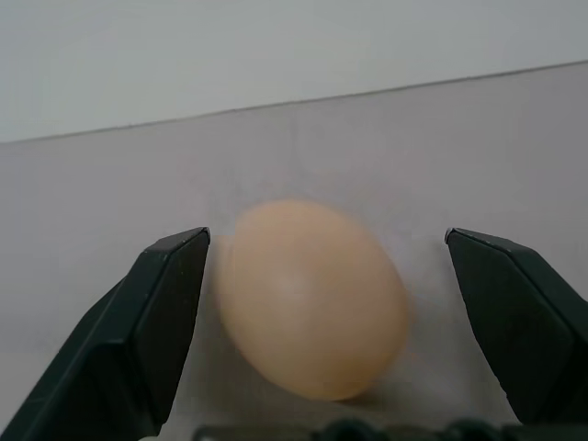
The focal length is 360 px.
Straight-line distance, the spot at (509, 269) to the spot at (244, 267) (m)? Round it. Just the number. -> 0.06
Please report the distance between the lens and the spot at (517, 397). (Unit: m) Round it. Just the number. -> 0.07
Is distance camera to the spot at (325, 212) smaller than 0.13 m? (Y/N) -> Y
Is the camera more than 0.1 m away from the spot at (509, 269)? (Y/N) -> N
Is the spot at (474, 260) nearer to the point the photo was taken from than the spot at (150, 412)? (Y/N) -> N
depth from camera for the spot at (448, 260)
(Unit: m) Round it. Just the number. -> 0.11
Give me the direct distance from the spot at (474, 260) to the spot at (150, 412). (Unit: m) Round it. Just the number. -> 0.08
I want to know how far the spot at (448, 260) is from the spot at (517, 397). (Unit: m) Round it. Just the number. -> 0.04
